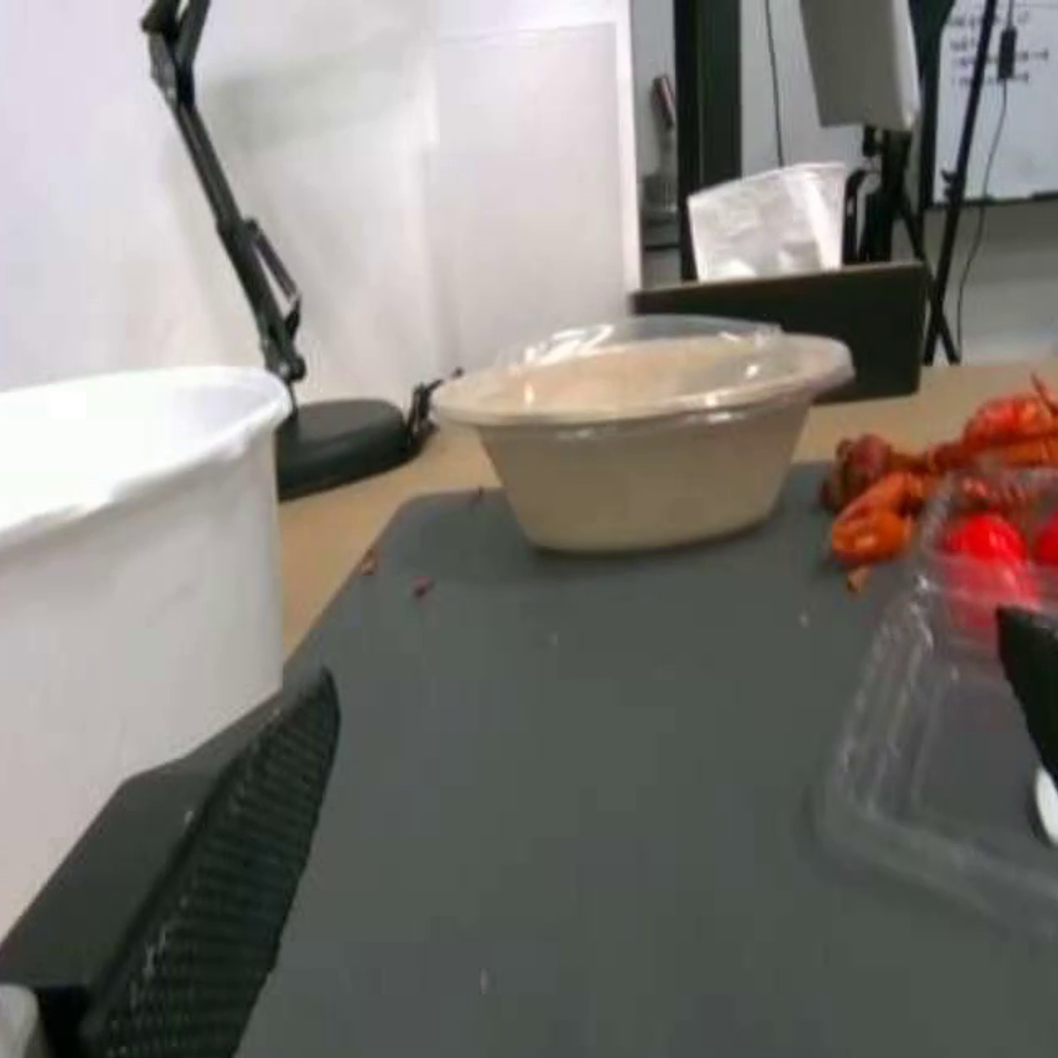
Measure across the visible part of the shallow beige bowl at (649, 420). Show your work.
Actual span ~ 11.8 cm
Edge pixels: (637, 320), (665, 547)
Apparent span = sqrt((665 - 637)**2 + (547 - 320)**2) = 229 px
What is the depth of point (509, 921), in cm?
19.6
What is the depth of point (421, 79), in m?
0.657
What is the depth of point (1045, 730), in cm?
10.8
